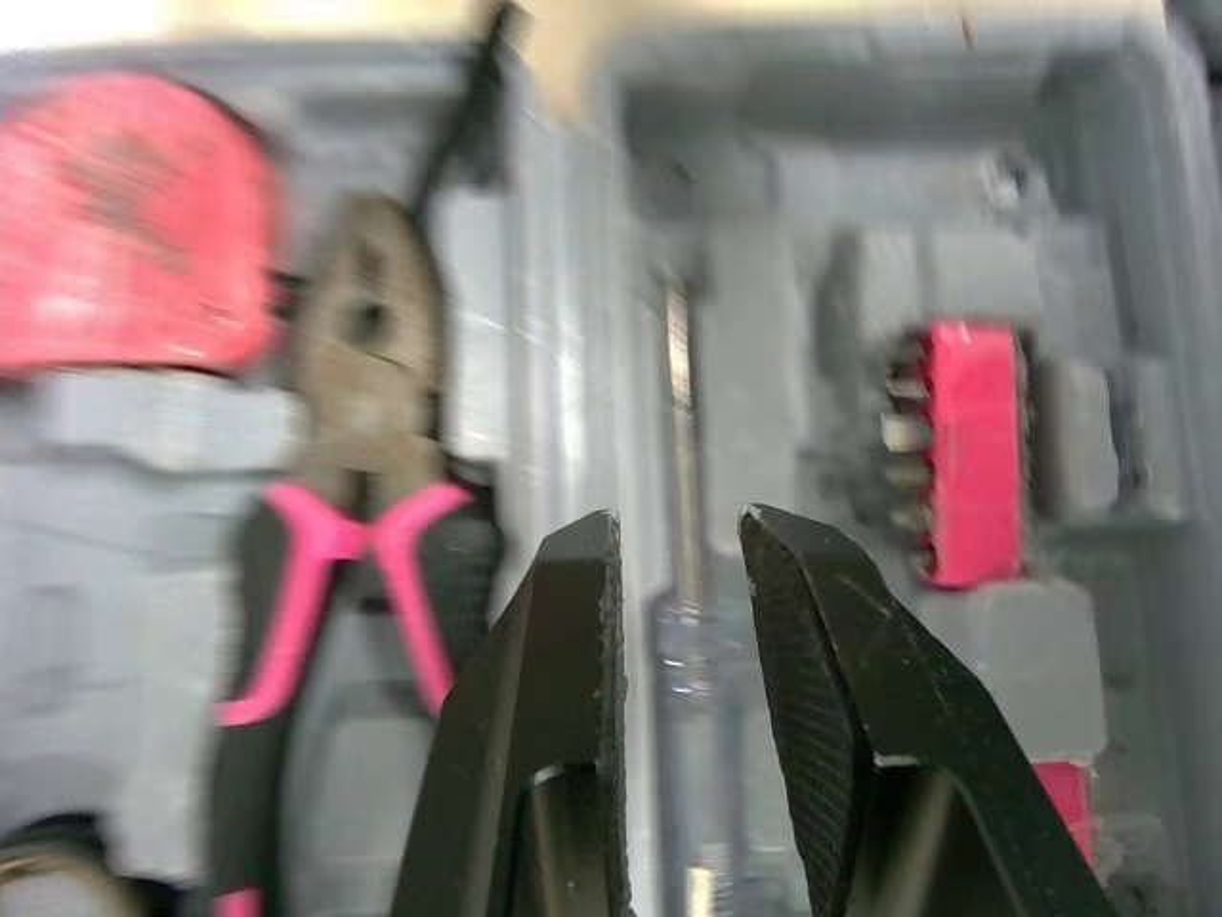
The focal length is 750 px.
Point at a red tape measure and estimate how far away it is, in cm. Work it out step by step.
Location: (115, 220)
Edges: (141, 73), (141, 365)
Size in the image = 365 - 73 = 292 px
Actual size: about 5.6 cm
Depth = focal length * actual size / size in the image = 750 * 5.6 / 292 = 14.4 cm
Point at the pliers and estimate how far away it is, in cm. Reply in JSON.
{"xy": [365, 459], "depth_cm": 13.5}
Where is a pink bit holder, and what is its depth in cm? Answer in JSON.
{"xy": [969, 449], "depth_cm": 13.3}
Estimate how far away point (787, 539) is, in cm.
8.4
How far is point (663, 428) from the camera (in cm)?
13.8
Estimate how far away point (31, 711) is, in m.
0.134
